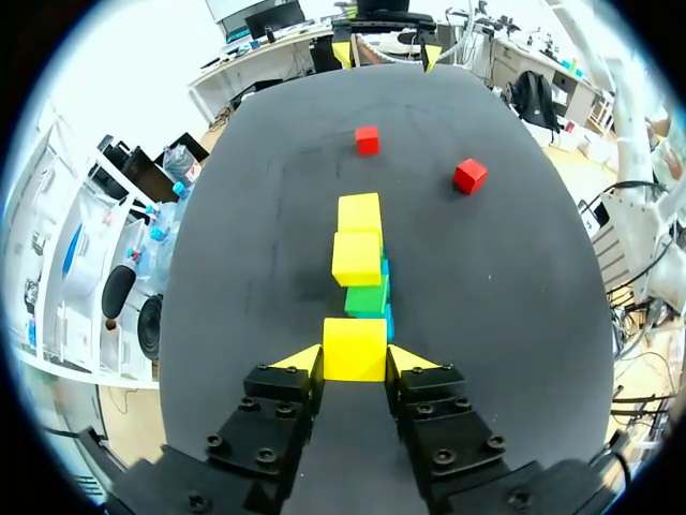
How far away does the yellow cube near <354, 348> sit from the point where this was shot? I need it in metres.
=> 0.101 metres
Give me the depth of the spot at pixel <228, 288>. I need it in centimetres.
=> 25.5 centimetres
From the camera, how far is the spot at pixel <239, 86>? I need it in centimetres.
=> 205.1 centimetres
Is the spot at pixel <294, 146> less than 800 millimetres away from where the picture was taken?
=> Yep
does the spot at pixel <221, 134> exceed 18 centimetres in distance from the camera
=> Yep
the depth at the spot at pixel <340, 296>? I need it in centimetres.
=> 23.2 centimetres
